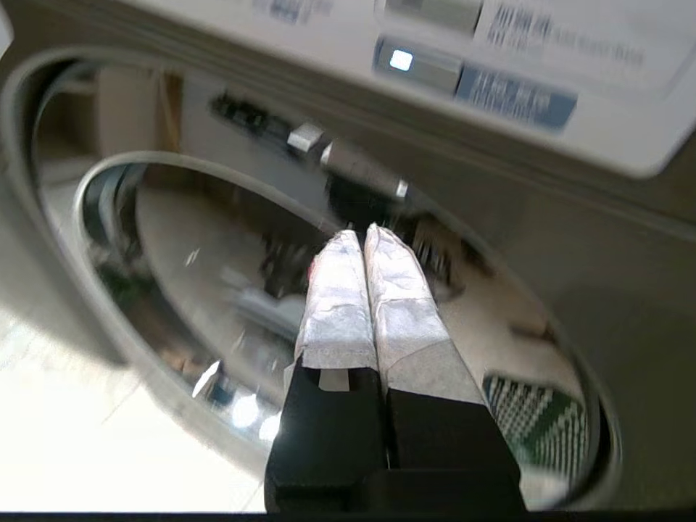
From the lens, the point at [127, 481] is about 0.84 m away.
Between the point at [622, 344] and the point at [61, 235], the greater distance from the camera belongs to the point at [61, 235].
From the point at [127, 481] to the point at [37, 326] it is 0.41 m.
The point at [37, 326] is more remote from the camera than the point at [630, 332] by 0.79 m.
